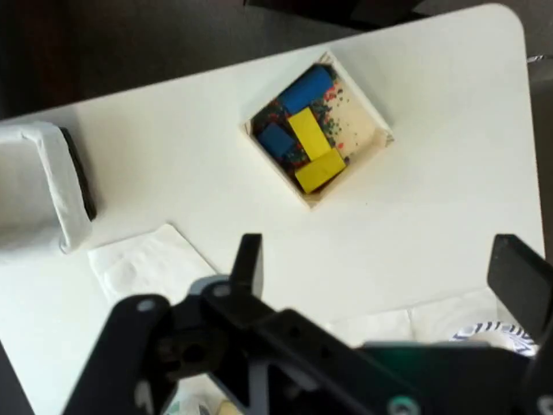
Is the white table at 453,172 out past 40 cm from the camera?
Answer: yep
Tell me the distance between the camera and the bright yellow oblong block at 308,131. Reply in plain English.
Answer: Somewhere near 50.3 cm.
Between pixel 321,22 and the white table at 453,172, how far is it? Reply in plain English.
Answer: Best guess: 82.0 cm.
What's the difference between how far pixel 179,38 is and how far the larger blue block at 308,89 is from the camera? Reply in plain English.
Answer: Around 73.0 cm deeper.
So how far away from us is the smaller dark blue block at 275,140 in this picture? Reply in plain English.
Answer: I'd estimate 50.8 cm.
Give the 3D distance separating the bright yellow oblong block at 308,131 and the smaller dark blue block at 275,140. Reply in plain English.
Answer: About 4.1 cm.
